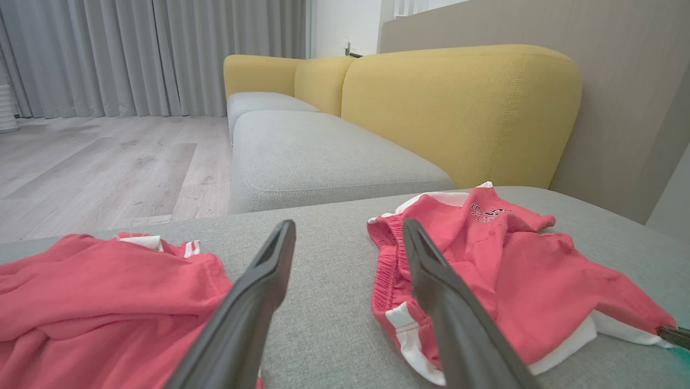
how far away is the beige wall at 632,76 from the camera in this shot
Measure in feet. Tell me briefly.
The range from the camera to the beige wall at 632,76 is 2.2 feet.
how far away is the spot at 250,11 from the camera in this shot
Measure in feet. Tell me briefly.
The range from the camera to the spot at 250,11 is 9.8 feet.
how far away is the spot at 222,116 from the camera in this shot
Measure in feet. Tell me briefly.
The range from the camera to the spot at 222,116 is 10.3 feet.
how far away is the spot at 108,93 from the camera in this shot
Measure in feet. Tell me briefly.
The range from the camera to the spot at 108,93 is 9.1 feet.
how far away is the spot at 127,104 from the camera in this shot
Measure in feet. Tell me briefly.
The range from the camera to the spot at 127,104 is 9.4 feet.
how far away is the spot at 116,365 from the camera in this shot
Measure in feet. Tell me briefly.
The range from the camera to the spot at 116,365 is 0.4 feet.
